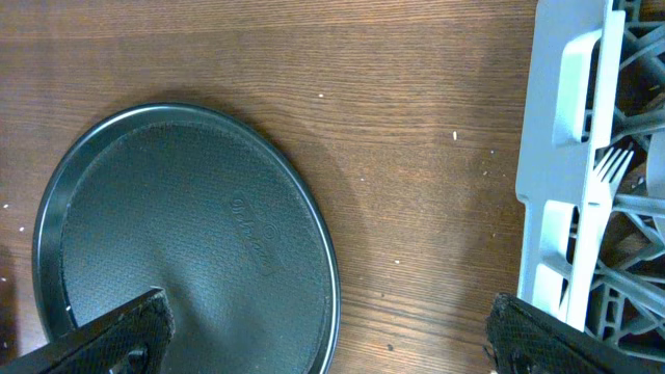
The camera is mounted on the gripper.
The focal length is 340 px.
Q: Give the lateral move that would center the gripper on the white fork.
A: 13.5 cm right
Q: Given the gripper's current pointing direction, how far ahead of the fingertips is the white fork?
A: approximately 7.6 cm
